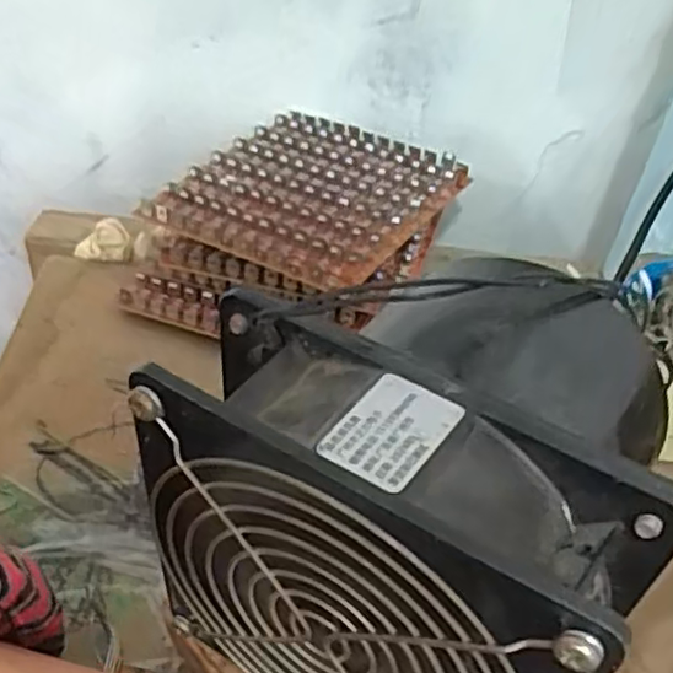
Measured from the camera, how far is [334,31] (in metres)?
0.494

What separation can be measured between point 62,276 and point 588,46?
316mm

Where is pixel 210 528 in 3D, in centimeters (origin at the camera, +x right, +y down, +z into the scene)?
(-3.2, 4.9, 18.7)

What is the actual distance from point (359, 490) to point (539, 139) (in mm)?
422

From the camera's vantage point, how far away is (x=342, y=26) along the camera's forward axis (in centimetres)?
49.1

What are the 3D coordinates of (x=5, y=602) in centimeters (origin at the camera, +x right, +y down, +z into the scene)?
(-10.2, 8.1, 21.7)

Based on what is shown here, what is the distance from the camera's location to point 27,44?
1.705 feet

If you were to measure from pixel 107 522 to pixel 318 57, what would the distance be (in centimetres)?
30.8

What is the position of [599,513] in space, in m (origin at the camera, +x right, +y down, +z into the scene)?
(0.054, 0.039, 0.165)

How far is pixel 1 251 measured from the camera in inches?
23.83

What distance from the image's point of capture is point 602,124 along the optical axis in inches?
20.54

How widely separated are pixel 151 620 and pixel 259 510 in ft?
0.501

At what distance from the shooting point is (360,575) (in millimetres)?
161

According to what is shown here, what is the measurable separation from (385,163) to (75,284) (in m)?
0.185

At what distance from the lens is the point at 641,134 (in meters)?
0.527

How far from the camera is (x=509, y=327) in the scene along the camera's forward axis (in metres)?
0.212

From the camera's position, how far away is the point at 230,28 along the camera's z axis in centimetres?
50.3
